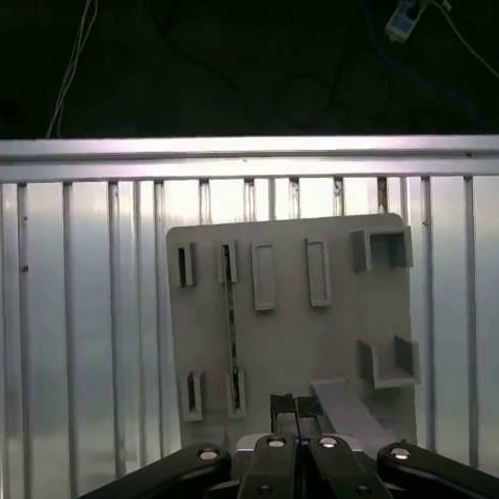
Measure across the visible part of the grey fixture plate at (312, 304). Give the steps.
Actual size ~ 20.6 cm
Opposite edges: (173, 341), (409, 326)
Size in the image = sqrt((409 - 173)**2 + (341 - 326)**2) = 236 px
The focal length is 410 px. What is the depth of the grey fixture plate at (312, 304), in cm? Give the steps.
Distance from the camera = focal length * actual size / size in the image = 410 * 20.6 / 236 = 35.8 cm
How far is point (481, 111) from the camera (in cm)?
122.6
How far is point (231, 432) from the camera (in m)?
0.345
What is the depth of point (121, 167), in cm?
36.2
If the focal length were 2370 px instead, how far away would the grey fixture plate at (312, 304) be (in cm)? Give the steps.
Distance from the camera = focal length * actual size / size in the image = 2370 * 20.6 / 236 = 206.9 cm
